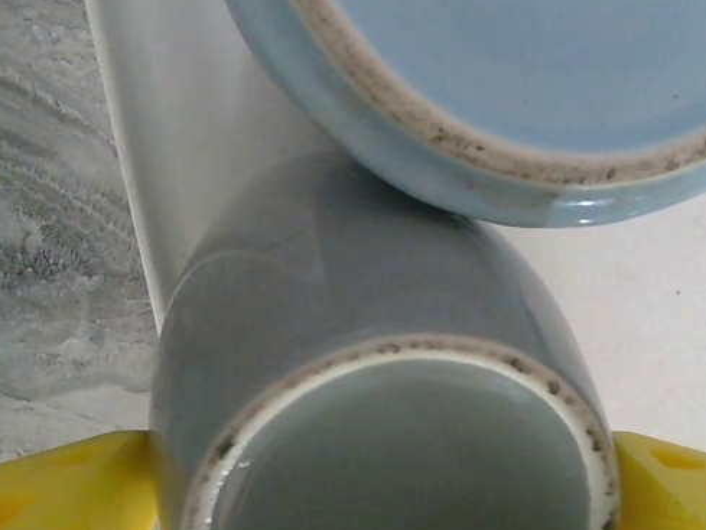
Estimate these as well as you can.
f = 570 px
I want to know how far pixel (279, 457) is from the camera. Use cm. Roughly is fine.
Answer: 6 centimetres.
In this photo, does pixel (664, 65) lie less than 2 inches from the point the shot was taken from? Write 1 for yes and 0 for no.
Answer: 0
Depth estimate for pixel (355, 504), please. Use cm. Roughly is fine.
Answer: 7 centimetres.
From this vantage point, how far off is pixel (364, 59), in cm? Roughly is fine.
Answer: 7 centimetres.
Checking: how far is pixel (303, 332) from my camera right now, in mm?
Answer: 64 millimetres.
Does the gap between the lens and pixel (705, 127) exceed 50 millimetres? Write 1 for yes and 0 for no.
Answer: 1
